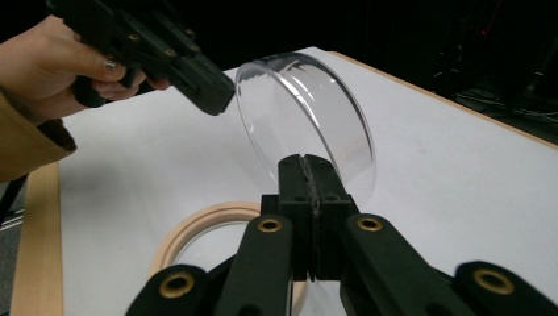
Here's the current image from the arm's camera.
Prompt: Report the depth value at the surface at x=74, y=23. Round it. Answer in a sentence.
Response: That's 7 inches.

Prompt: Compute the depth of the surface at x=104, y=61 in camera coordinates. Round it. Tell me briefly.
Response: About 8 inches from the camera.

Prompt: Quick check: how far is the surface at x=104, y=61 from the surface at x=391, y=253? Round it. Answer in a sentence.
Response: My estimate is 8 inches.

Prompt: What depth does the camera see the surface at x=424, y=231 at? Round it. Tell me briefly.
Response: Somewhere near 10 inches.

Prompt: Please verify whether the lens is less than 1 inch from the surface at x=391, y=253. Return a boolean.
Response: false

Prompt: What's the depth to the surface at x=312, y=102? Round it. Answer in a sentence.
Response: The depth is 5 inches.

